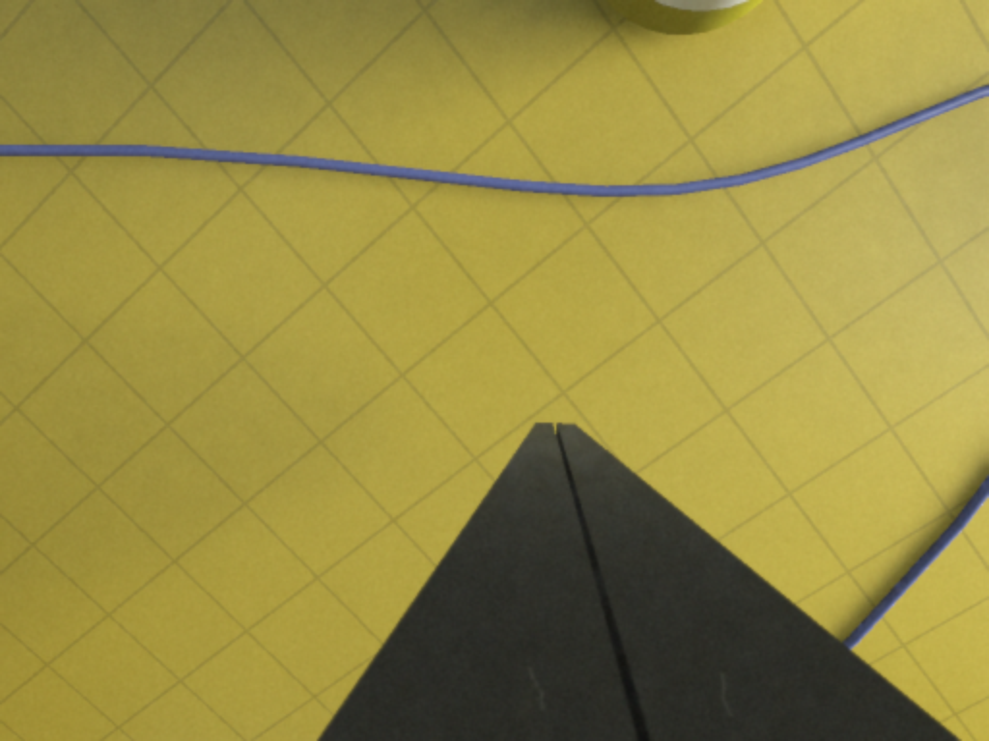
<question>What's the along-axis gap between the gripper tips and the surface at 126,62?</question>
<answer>4.1 cm along the approach axis.</answer>
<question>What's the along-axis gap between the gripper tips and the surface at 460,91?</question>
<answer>4.1 cm along the approach axis.</answer>
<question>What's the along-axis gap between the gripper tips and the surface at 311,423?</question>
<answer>3.8 cm along the approach axis.</answer>
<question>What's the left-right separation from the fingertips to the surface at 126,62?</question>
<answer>Maybe 12.2 cm left.</answer>
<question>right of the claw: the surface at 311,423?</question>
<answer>No.</answer>
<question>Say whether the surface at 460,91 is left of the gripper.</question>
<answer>Yes.</answer>
